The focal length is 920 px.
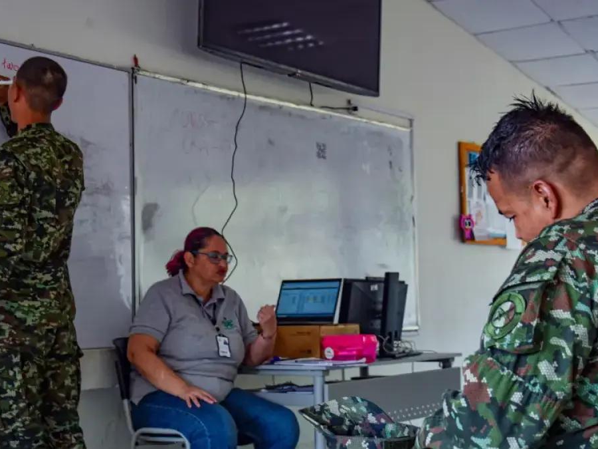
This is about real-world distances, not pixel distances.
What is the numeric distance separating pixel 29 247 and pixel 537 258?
1.84m

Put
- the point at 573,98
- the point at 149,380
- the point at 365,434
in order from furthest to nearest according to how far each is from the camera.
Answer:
the point at 573,98 > the point at 149,380 > the point at 365,434

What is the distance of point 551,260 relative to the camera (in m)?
1.21

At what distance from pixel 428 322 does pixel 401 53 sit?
1.60m

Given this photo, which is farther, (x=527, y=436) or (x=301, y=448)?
(x=301, y=448)

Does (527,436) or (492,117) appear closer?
(527,436)

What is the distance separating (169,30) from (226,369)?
4.75 feet

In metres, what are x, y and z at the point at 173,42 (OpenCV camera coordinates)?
(-0.53, -0.77, 3.91)

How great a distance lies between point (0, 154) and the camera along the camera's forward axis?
8.82 feet

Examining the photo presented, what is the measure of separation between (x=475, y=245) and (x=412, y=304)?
979 mm

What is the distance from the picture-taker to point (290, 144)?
4458 millimetres

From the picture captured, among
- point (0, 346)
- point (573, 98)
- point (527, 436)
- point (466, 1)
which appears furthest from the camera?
point (573, 98)

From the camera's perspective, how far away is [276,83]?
174 inches

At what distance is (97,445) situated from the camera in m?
3.51

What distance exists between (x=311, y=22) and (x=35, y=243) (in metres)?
2.12

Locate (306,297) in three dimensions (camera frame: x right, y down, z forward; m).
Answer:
(0.03, 0.31, 3.93)

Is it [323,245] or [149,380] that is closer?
[149,380]

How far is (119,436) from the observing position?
11.8 feet

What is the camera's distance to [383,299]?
157 inches

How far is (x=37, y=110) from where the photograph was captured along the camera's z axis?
9.37 feet

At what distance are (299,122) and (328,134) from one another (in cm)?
24

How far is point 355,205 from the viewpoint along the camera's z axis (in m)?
4.91

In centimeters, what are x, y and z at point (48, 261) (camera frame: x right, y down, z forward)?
(-76, 11, 280)
